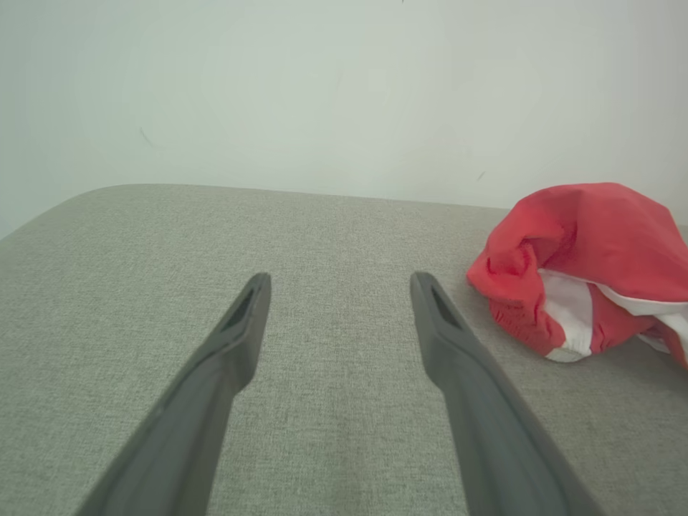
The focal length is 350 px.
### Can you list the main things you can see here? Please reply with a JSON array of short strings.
["crumpled fabric", "fabric-covered surface", "plain wall", "two gripper fingers"]

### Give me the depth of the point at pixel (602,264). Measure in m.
0.225 m

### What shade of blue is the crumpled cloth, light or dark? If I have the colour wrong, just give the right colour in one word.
Red

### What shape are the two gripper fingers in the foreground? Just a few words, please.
Long, tapering, with rounded tips

